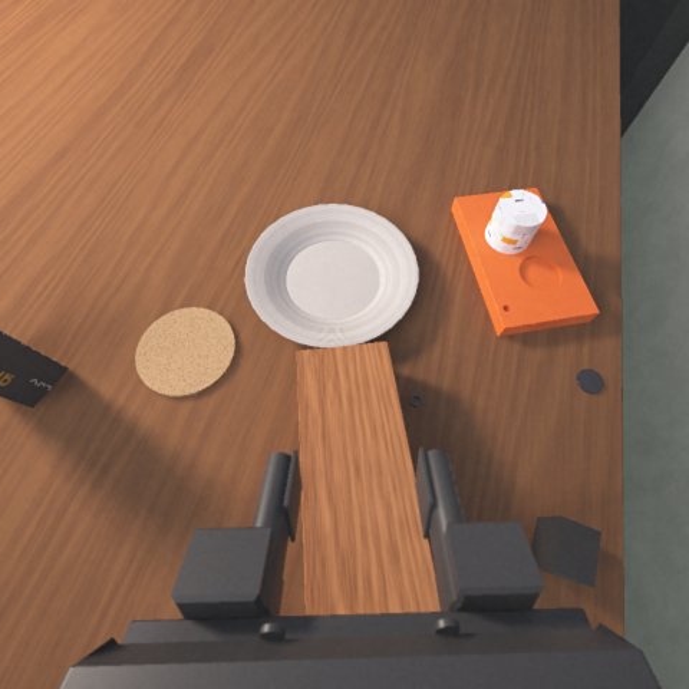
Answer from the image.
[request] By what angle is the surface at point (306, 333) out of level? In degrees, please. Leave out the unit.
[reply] 23
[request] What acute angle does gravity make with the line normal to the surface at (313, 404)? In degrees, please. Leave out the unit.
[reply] 11
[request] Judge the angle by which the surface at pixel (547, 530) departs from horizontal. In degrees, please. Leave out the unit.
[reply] 90
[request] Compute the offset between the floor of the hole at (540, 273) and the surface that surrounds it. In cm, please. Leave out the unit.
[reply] 0.4
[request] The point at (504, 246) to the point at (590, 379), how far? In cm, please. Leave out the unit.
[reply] 14.7
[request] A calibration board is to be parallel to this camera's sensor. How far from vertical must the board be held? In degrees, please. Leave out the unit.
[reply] 65
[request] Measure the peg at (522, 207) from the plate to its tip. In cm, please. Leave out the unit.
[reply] 4.0
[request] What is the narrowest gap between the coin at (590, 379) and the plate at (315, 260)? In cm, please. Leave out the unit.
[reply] 16.3
